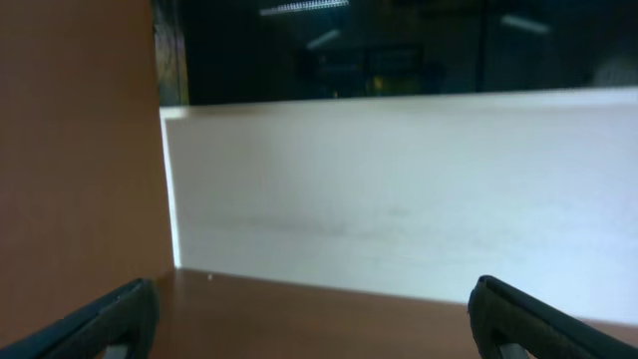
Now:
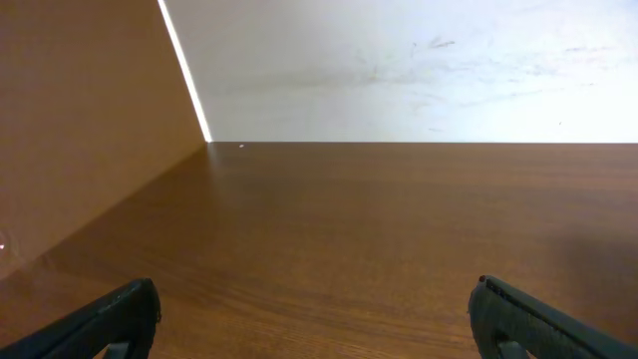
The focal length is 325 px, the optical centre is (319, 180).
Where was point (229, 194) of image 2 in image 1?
[190, 333]
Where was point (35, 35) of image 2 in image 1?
[47, 166]
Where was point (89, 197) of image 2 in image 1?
[37, 324]
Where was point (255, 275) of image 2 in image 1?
out of view
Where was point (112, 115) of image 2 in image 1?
[91, 237]
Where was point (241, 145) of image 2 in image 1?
[210, 275]
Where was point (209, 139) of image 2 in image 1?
[179, 264]
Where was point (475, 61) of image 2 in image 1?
[427, 227]
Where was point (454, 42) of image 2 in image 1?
[409, 210]
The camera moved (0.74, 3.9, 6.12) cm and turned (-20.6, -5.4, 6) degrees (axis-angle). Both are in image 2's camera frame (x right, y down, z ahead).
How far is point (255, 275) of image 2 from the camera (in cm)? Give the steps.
Match in image 1: out of view, so can't triangulate
Estimated depth: about 35.5 cm
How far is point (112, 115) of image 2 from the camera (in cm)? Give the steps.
Match in image 1: (91, 237)
Lens distortion: small
With the camera's turn undone = (91, 237) rotated by (20.6, 5.4, -6) degrees = (137, 140)
Parallax in x = 137 - 112 = 25 px
Pixels from centre = 137 - 319 = -182 px
Depth = (focal length * move right - pixels from centre * move ahead) / parallax = (325 * 0.74 - (-182) * 6.12) / 25 = (240.5 - (-1113.84)) / 25 = 1354.34 / 25 = 54.2 cm
